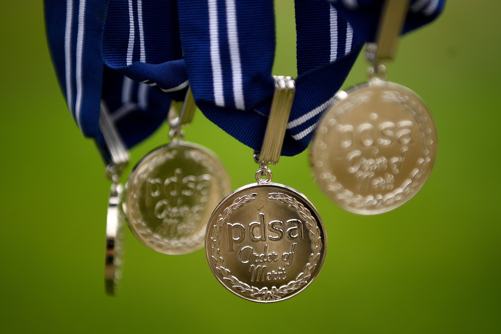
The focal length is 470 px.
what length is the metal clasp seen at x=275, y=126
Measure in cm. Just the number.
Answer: 4.4
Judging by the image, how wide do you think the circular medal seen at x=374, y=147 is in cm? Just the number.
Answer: 5.0
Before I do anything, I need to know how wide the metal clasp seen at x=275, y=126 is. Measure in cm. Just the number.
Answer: 0.7
